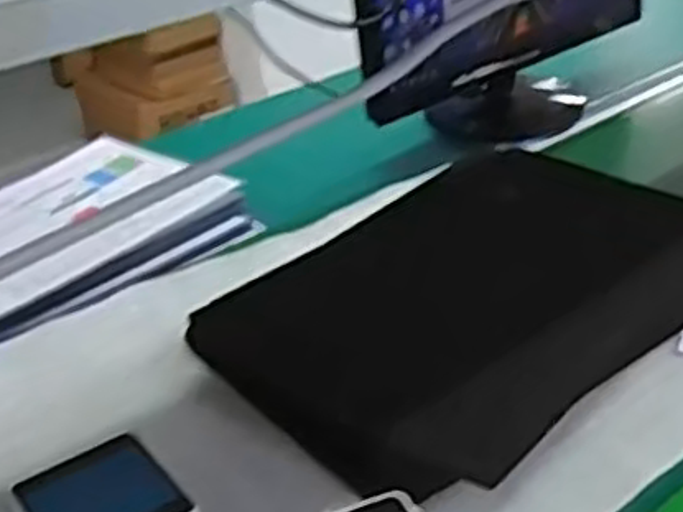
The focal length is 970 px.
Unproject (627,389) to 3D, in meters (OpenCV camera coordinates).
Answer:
(0.196, 0.091, 0.638)

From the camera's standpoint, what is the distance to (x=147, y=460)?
61.0cm

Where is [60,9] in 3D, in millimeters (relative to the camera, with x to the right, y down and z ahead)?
(-67, -59, 250)

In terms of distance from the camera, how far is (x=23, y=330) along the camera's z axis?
787mm

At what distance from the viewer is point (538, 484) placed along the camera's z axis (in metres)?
0.577

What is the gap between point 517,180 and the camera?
814 mm

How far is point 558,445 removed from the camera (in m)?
0.604

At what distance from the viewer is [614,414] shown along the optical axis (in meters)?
0.620

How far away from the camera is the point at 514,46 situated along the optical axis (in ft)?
3.509

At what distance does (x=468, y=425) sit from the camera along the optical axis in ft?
1.957

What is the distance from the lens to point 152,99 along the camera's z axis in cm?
267.1

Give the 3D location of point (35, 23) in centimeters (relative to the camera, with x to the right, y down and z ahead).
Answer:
(-7.3, -5.5, 25.1)
